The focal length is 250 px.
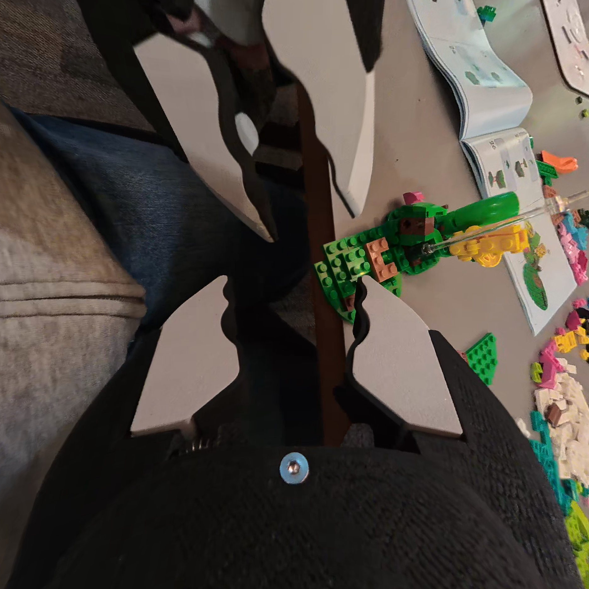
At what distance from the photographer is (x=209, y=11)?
100mm

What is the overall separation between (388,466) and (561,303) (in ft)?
1.144

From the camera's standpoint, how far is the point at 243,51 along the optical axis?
12.2cm

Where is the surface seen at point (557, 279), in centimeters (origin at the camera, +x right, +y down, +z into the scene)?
(28.8, -1.6, 27.3)

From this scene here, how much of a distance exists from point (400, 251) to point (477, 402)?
0.360 ft

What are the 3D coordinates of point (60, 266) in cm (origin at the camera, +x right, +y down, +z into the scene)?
(-10.4, -1.2, 11.3)

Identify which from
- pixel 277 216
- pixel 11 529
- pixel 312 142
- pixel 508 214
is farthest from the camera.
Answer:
pixel 277 216

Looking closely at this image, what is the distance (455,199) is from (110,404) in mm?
260

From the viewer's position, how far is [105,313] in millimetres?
122

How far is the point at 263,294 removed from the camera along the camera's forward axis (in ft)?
1.146

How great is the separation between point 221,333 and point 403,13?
30.9 centimetres

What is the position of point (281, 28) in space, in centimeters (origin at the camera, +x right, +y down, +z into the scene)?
(-0.4, -8.9, 8.4)

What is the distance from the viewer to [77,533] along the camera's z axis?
0.148 ft

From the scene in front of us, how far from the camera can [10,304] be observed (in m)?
0.099

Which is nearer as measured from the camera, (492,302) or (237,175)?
(237,175)

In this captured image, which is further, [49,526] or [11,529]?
[11,529]

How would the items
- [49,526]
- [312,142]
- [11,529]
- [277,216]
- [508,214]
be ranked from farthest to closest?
[277,216] → [312,142] → [508,214] → [11,529] → [49,526]

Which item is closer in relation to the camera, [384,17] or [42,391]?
[42,391]

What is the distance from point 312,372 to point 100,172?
29.7 centimetres

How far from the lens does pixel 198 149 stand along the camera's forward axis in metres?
0.112

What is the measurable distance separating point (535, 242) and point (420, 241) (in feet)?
0.714

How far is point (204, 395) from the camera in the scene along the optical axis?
6.8 centimetres

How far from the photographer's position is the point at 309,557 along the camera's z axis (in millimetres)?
40
